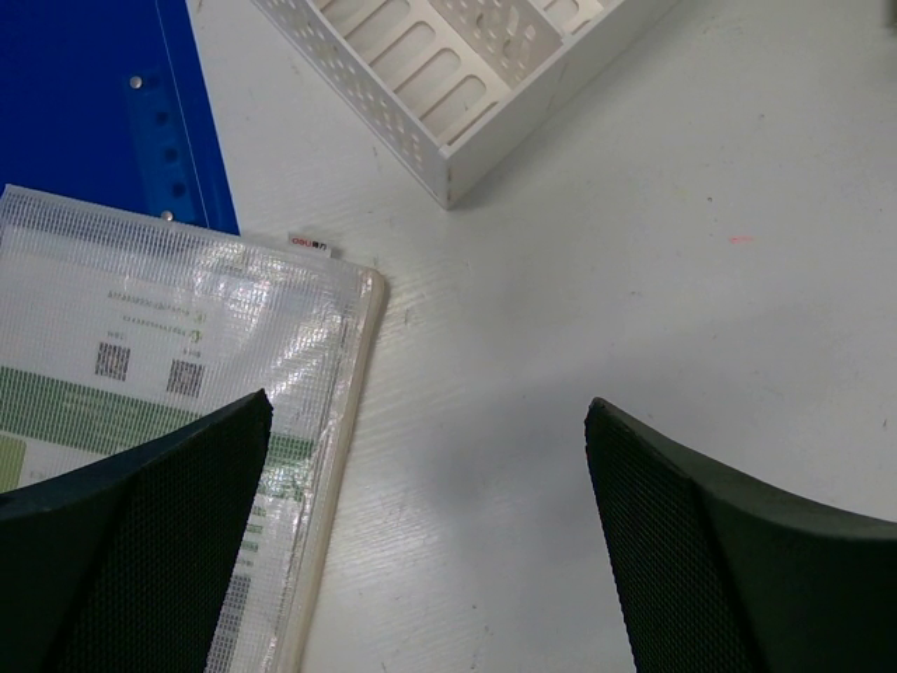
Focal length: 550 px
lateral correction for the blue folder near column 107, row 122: 0.206 m to the left
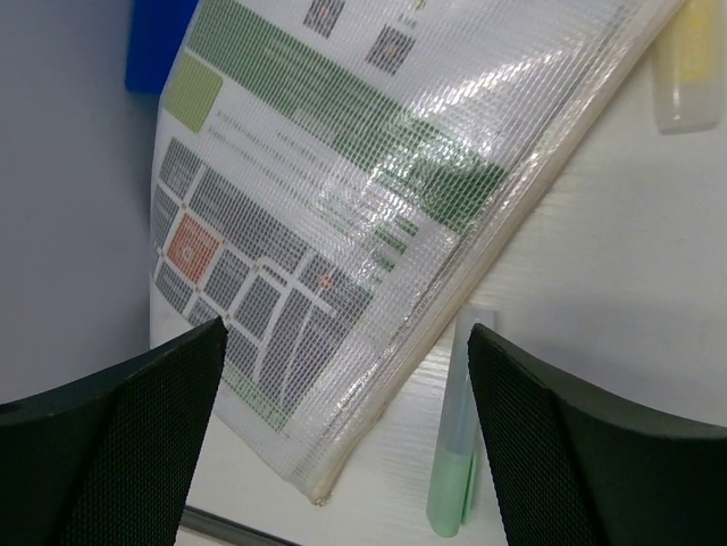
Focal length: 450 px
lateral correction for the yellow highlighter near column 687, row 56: 0.140 m to the right
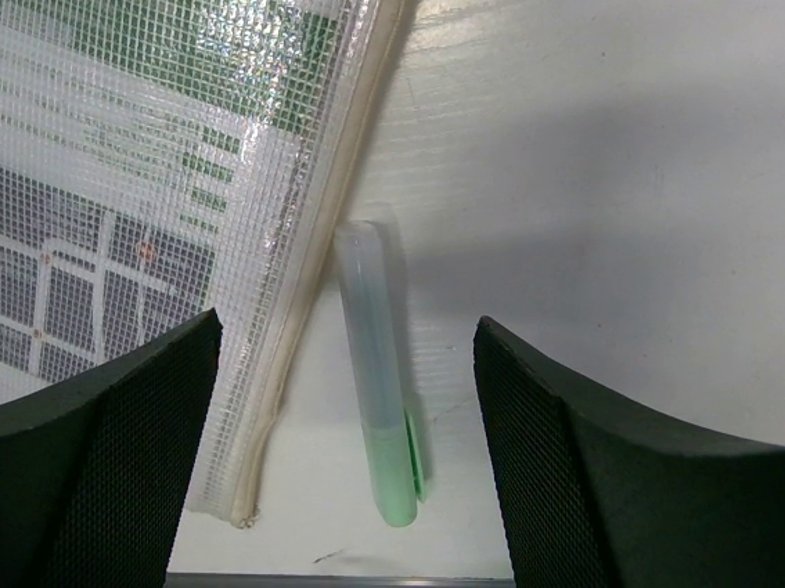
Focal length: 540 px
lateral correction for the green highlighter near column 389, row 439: 0.015 m to the right
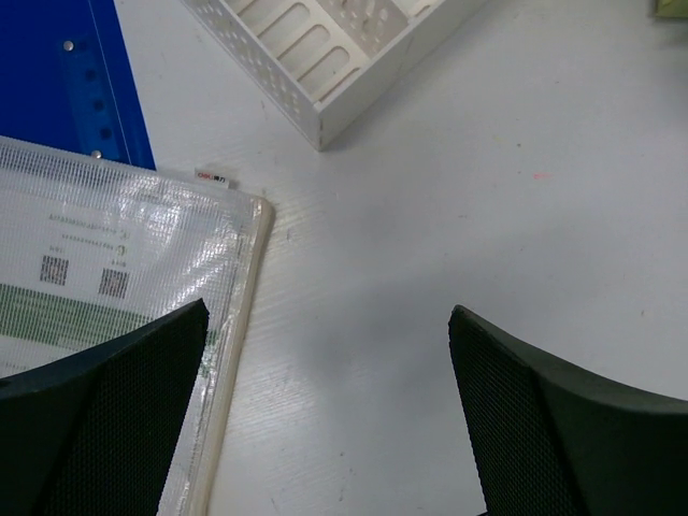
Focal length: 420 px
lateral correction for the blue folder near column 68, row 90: 0.207 m to the left
